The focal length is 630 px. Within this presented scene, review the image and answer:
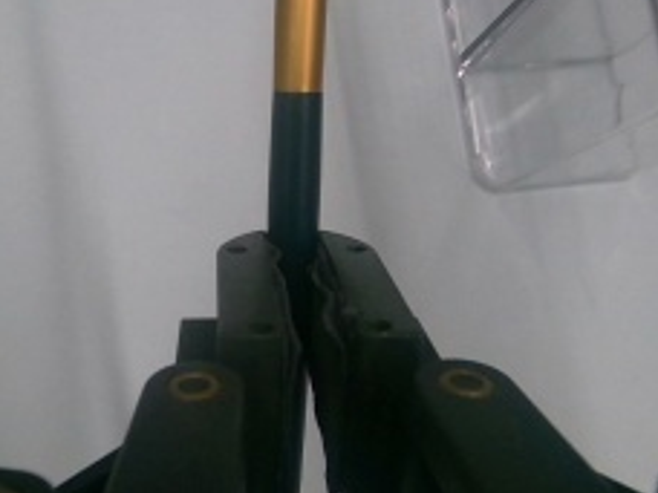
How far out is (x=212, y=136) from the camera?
20.1cm

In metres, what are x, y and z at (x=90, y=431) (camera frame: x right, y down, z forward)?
(-0.071, 0.056, 0.180)

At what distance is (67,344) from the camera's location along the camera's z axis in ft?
0.596

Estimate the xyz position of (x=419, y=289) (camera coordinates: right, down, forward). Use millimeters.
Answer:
(28, 14, 210)

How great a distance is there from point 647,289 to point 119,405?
17.8 cm

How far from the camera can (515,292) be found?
217 mm

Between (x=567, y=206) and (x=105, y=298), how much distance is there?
0.511ft

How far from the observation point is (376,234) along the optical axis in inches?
8.23

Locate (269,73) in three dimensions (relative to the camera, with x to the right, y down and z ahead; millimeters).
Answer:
(-20, -58, 209)

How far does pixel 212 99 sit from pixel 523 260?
11.6cm

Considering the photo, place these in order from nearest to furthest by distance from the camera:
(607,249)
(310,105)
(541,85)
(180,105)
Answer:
(310,105) → (541,85) → (180,105) → (607,249)

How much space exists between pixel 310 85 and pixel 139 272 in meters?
0.123

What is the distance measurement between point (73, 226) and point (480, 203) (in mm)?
133

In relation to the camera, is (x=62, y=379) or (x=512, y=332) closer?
(x=62, y=379)

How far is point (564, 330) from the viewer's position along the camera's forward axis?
0.219 metres

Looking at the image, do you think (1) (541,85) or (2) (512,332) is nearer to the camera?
(1) (541,85)

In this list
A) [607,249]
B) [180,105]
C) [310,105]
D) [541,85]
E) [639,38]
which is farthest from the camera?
[607,249]

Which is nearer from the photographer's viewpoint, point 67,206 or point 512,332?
point 67,206

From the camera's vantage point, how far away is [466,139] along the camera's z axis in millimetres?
220

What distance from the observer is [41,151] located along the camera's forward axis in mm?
188

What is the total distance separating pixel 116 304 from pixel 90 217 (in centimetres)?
2.9

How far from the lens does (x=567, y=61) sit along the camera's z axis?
0.164 metres

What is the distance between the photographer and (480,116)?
213 millimetres
